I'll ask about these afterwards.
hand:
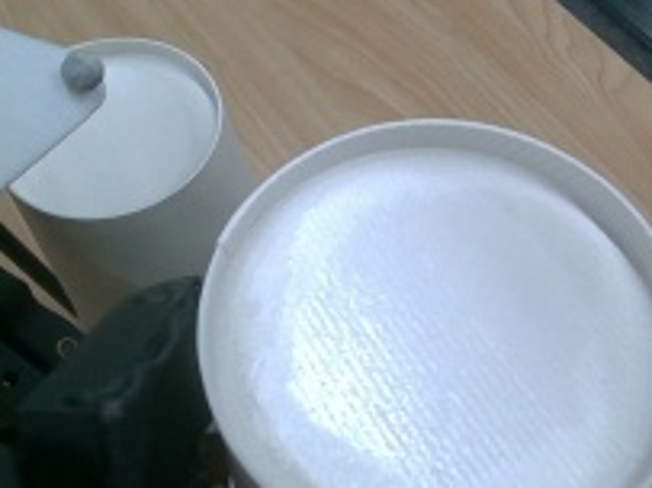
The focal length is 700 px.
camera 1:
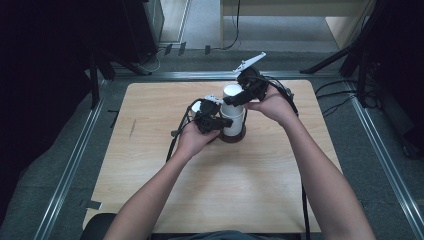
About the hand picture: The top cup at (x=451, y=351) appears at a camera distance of 8 centimeters.
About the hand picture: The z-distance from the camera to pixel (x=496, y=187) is 9 centimeters.
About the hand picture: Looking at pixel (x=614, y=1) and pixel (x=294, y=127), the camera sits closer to pixel (x=294, y=127).
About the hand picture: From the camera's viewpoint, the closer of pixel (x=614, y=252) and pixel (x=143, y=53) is pixel (x=614, y=252).
